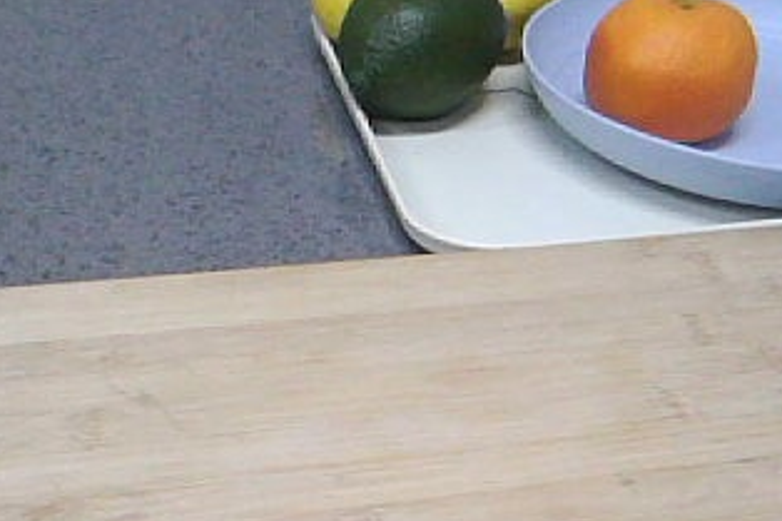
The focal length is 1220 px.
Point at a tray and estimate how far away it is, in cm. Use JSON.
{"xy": [491, 175], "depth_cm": 52.6}
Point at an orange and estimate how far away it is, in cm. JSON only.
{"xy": [668, 63], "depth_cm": 50.4}
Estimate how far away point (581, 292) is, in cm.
42.8
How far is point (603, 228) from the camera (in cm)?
49.6
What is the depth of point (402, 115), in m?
0.553
